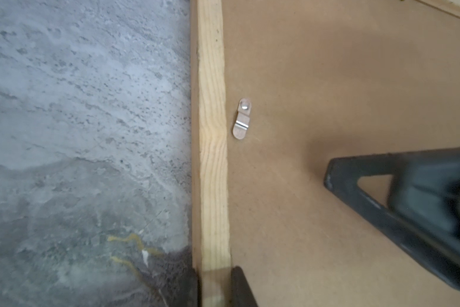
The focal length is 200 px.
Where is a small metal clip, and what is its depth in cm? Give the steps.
Location: (244, 109)
Endpoints: (238, 139), (247, 98)
Size in the image = √((247 - 238)² + (139 - 98)²) = 42 px
True size ≈ 2.4 cm
Distance = focal length · true size / size in the image = 200 · 2.4 / 42 = 11.4 cm
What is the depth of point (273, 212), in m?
0.115
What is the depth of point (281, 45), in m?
0.131
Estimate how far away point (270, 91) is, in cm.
12.4
